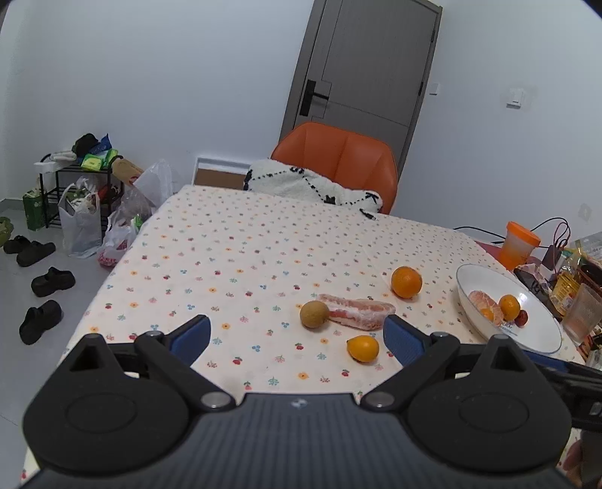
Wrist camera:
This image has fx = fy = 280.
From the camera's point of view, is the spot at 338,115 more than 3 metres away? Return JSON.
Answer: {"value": false}
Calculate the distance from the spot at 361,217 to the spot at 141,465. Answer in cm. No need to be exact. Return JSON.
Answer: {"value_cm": 57}
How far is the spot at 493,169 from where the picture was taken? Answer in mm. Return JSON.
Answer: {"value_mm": 1042}
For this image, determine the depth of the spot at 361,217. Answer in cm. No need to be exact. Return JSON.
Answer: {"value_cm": 57}
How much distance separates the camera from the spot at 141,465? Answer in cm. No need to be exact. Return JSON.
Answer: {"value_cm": 3}
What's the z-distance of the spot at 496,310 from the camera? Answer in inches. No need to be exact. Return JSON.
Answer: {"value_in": 12}
